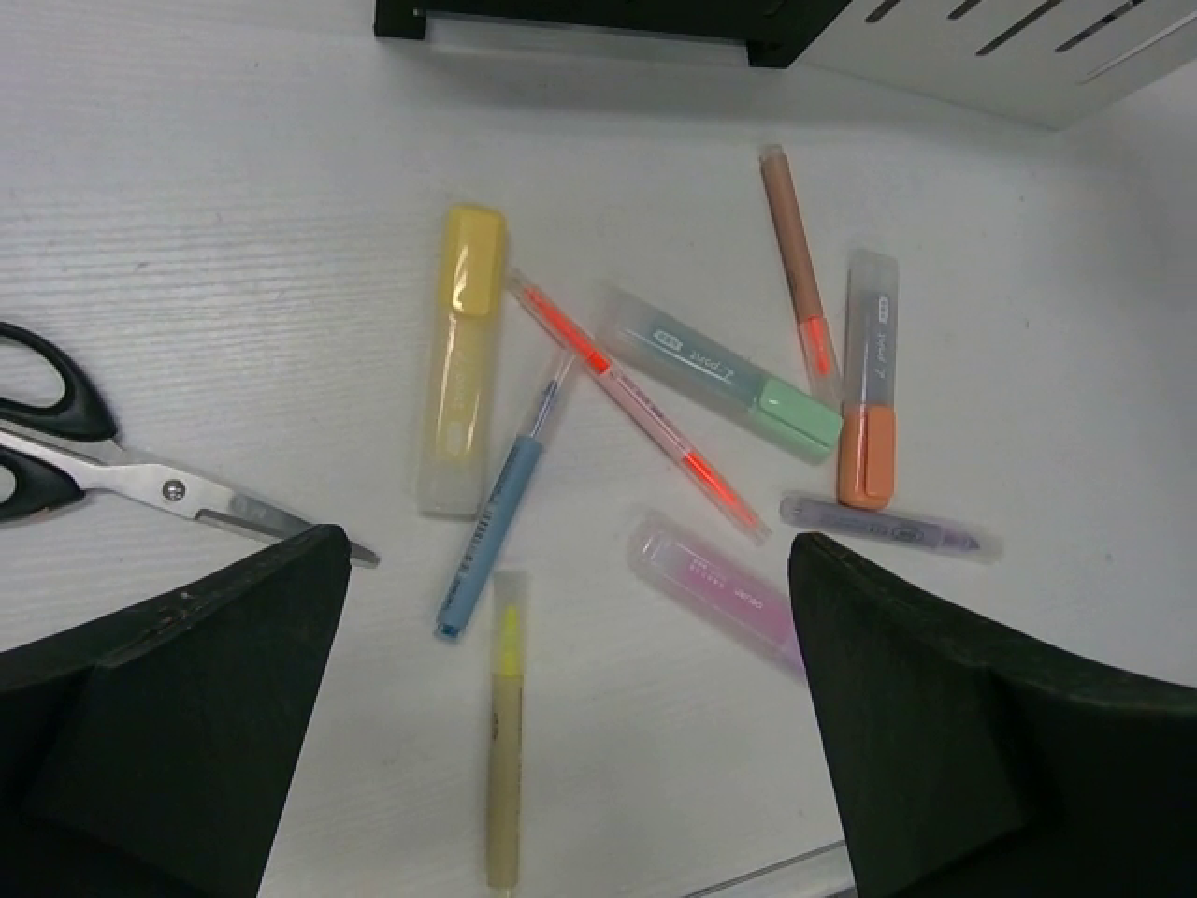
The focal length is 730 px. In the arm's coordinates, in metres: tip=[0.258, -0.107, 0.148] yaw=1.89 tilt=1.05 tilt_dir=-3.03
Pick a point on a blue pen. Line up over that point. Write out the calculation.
Blue pen: at (492, 528)
Going straight down, the gripper lands at: (456, 549)
Offset right in the picture ~ 0.012 m
Offset up in the picture ~ 0.008 m
Picture right, in the arm's axes = (cos(yaw), sin(yaw)) = (cos(1.89), sin(1.89)) = (-0.314, 0.949)
Picture up, in the arm's axes = (-sin(yaw), cos(yaw)) = (-0.949, -0.314)
Move = offset right * picture right + offset up * picture up = 0.012 * (-0.314, 0.949) + 0.008 * (-0.949, -0.314) = (-0.011, 0.009) m
New position = tip + move = (0.258, -0.107) + (-0.011, 0.009) = (0.247, -0.098) m
Length of the move = sqrt((-0.011)**2 + 0.009**2) = 0.014 m
Lined up to begin with (within 0.02 m)? 0.014 < 0.02, so yes
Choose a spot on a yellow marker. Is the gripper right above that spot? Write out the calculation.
Yellow marker: at (472, 251)
Going straight down, the gripper lands at: (456, 549)
Offset right in the picture ~ -0.001 m
Offset up in the picture ~ 0.109 m
Picture right, in the arm's axes = (cos(yaw), sin(yaw)) = (cos(1.89), sin(1.89)) = (-0.314, 0.949)
Picture up, in the arm's axes = (-sin(yaw), cos(yaw)) = (-0.949, -0.314)
Move = offset right * picture right + offset up * picture up = -0.001 * (-0.314, 0.949) + 0.109 * (-0.949, -0.314) = (-0.103, -0.035) m
New position = tip + move = (0.258, -0.107) + (-0.103, -0.035) = (0.155, -0.142) m
Length of the move = sqrt((-0.103)**2 + (-0.035)**2) = 0.109 m
Lined up (within 0.02 m)? 0.109 >= 0.02, so no
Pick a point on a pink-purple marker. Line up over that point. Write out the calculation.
Pink-purple marker: at (670, 560)
Going straight down, the gripper lands at: (456, 549)
Offset right in the picture ~ 0.084 m
Offset up in the picture ~ -0.004 m
Picture right, in the arm's axes = (cos(yaw), sin(yaw)) = (cos(1.89), sin(1.89)) = (-0.314, 0.949)
Picture up, in the arm's axes = (-sin(yaw), cos(yaw)) = (-0.949, -0.314)
Move = offset right * picture right + offset up * picture up = 0.084 * (-0.314, 0.949) + (-0.004) * (-0.949, -0.314) = (-0.023, 0.081) m
New position = tip + move = (0.258, -0.107) + (-0.023, 0.081) = (0.235, -0.026) m
Length of the move = sqrt((-0.023)**2 + 0.081**2) = 0.084 m
Lined up to begin with (within 0.02 m)? 0.084 >= 0.02, so no
